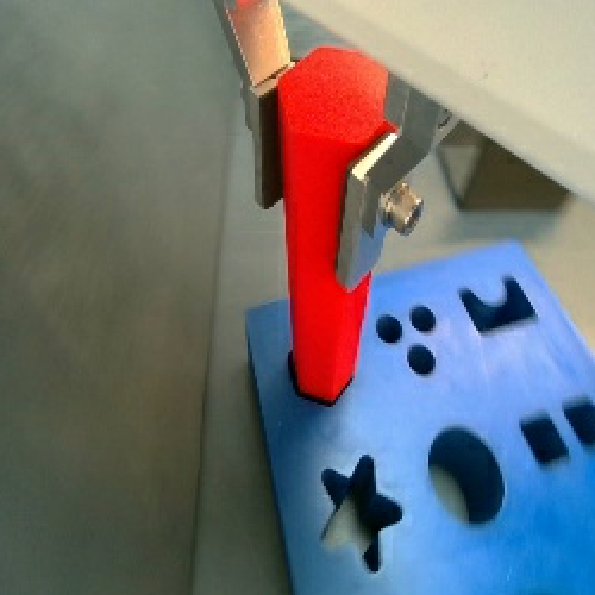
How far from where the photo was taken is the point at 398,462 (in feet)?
0.707

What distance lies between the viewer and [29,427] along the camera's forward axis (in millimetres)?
173

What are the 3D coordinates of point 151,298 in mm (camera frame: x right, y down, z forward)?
(-102, 1, 258)

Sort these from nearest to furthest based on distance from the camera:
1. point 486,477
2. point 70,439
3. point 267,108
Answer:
point 267,108
point 70,439
point 486,477

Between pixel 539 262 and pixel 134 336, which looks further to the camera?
pixel 539 262

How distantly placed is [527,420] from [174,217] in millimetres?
277

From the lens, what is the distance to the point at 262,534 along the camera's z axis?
239 mm

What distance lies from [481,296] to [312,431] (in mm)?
152

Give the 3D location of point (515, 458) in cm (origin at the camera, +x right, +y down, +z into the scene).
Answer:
(12.9, 7.1, 22.0)

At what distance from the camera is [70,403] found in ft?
0.629

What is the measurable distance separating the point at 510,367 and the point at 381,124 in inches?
7.52

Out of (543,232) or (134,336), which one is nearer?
(134,336)

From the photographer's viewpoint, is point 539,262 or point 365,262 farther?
point 539,262

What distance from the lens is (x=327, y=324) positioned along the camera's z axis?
0.173 m

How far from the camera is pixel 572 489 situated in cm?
21.4

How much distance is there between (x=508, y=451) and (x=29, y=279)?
0.280m

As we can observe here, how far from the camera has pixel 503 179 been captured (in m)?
0.368

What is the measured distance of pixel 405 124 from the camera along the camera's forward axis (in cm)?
9.9

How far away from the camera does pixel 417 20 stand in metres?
0.069

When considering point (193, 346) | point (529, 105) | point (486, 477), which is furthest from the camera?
point (193, 346)

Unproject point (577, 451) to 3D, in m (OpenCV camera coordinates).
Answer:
(0.168, 0.069, 0.224)

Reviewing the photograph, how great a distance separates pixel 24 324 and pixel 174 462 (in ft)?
0.339

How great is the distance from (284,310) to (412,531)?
0.129 m
